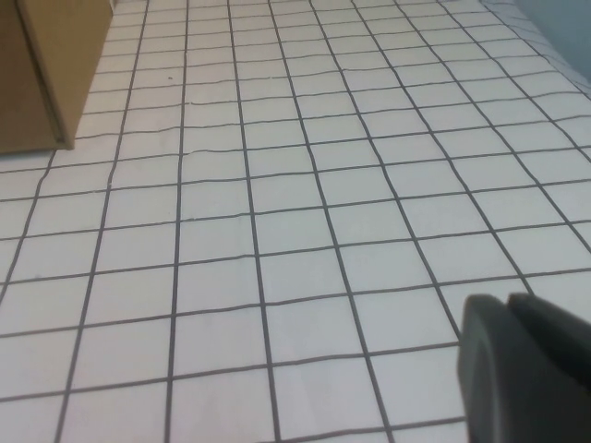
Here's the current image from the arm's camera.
how far is the surface at column 192, row 223 from the surface at column 34, row 92 in real life
A) 0.15 metres
B) 0.30 metres
A)
how far is the surface at column 132, row 405 from the surface at column 127, row 185 in real life
A) 0.09 metres
B) 0.18 metres
C) 0.05 metres
D) 0.35 metres
B)
how far is the surface at column 355, row 45 from the surface at column 41, row 188 in real life
A) 0.19 metres
B) 0.58 metres
C) 0.33 metres
D) 1.00 metres
C)
farther from camera: the surface at column 192, row 223 or the surface at column 521, row 324?
A) the surface at column 192, row 223
B) the surface at column 521, row 324
A)
Camera-to-surface at column 34, row 92 range?
A) 0.80 metres
B) 0.39 metres
C) 0.19 metres
B)
Find the depth of the surface at column 132, row 405.
A) 0.26 metres
B) 0.43 metres
A)
